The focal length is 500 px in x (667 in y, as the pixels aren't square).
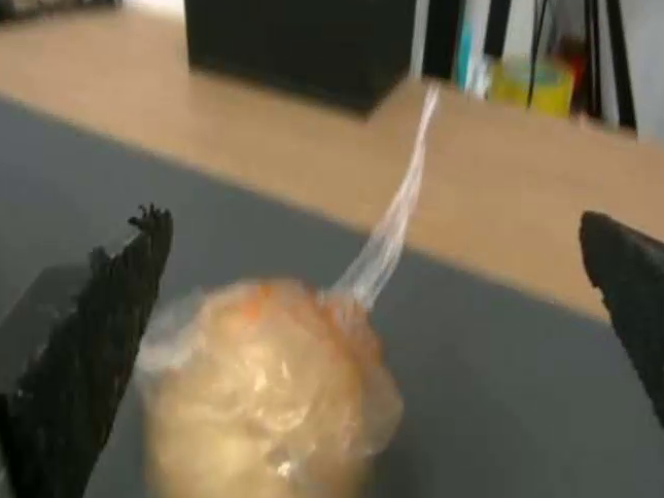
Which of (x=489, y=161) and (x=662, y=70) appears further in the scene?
(x=662, y=70)

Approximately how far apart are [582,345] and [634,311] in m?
0.155

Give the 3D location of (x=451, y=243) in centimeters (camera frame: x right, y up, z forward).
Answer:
(7.1, 0.2, 30.1)

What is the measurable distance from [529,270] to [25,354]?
0.263 metres

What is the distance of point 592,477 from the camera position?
0.644 feet

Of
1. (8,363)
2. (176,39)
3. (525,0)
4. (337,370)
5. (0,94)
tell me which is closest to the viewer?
(8,363)

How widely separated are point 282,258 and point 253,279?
0.020 m

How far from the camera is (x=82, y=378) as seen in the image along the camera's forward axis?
0.086m

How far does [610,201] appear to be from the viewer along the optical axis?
13.47 inches

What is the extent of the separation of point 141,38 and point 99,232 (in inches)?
11.72

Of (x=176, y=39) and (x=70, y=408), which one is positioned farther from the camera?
(x=176, y=39)

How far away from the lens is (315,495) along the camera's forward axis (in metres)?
0.148

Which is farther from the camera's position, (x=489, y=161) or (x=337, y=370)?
(x=489, y=161)

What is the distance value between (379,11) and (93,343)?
1.276ft

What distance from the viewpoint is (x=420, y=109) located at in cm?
43.7

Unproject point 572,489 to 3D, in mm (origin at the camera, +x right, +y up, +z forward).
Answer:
(92, -69, 192)

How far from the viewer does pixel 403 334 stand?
245 mm

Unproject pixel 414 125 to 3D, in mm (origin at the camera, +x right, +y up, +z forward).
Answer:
(68, 77, 416)

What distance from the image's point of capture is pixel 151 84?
44.8cm

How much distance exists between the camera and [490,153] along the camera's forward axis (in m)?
0.385

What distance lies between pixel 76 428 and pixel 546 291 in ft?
0.810

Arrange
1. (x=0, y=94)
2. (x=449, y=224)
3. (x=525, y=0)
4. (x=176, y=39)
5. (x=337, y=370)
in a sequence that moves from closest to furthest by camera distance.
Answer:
1. (x=337, y=370)
2. (x=449, y=224)
3. (x=0, y=94)
4. (x=176, y=39)
5. (x=525, y=0)

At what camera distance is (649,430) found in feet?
0.695
